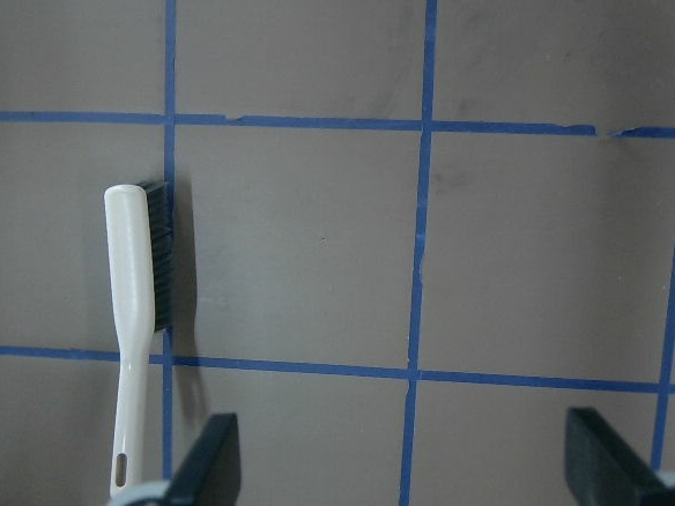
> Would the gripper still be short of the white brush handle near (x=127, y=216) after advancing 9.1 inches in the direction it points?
Yep.
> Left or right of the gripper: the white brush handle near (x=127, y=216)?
Left.
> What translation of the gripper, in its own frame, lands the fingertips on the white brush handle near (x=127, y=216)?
8.5 inches left, 1.6 inches up and 12.4 inches forward.
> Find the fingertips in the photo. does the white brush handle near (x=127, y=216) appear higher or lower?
Higher.
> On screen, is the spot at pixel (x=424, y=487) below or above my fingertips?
Below.
